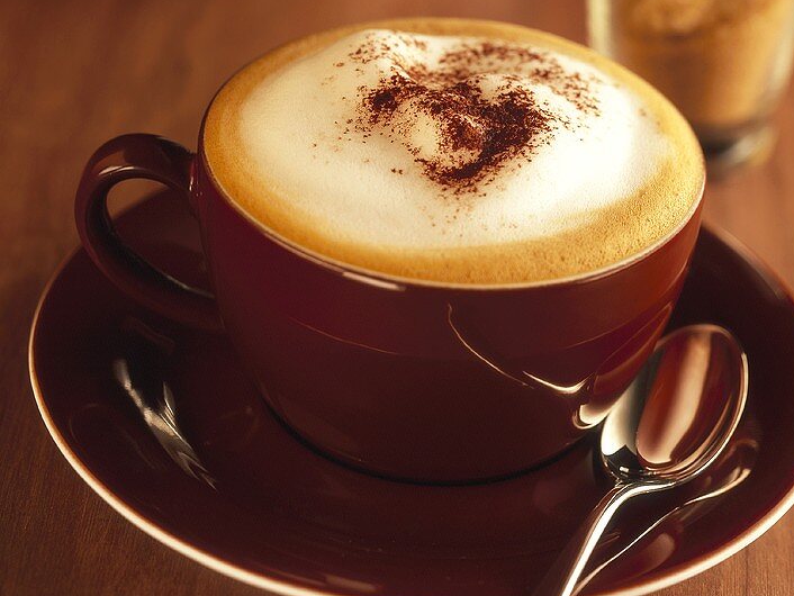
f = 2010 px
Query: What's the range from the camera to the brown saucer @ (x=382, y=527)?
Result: The depth is 36.5cm.
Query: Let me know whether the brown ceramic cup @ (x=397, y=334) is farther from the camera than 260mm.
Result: Yes
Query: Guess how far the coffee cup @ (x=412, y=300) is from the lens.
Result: Maybe 34.4cm.
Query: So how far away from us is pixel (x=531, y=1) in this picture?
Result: It's 56.3cm away.
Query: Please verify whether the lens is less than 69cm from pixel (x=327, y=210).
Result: Yes
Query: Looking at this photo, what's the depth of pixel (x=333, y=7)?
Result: I'd estimate 55.3cm.
